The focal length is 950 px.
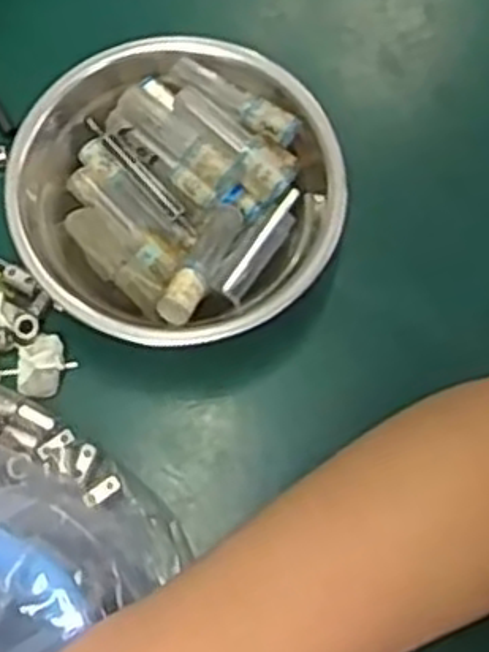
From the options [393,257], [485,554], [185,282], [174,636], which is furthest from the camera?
[393,257]

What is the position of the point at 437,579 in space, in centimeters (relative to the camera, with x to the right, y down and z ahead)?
(5.6, 7.2, 29.5)

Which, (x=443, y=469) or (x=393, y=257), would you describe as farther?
(x=393, y=257)

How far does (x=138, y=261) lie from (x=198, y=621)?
0.497 ft

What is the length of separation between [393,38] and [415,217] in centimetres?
9.3

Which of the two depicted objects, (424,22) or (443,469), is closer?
(443,469)

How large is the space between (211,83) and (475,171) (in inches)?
5.00

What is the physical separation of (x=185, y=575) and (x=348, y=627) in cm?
4.8

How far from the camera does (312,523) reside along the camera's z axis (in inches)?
11.82

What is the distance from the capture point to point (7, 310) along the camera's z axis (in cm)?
37.9

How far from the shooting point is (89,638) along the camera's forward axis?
10.91 inches

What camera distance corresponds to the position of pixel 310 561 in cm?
28.9

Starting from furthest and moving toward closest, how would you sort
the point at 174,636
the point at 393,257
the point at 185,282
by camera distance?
1. the point at 393,257
2. the point at 185,282
3. the point at 174,636

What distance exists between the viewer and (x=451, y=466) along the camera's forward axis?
31.0cm

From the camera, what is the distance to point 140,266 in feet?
1.241

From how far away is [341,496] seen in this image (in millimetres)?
307

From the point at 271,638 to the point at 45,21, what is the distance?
0.993ft

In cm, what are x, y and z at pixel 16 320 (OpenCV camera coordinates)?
(-9.2, -0.2, 38.0)

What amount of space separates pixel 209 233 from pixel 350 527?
0.144 metres

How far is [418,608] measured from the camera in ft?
0.955

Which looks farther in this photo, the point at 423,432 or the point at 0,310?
the point at 0,310

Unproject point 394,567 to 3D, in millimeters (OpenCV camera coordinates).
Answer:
(43, 68, 292)

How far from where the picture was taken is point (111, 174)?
1.271ft
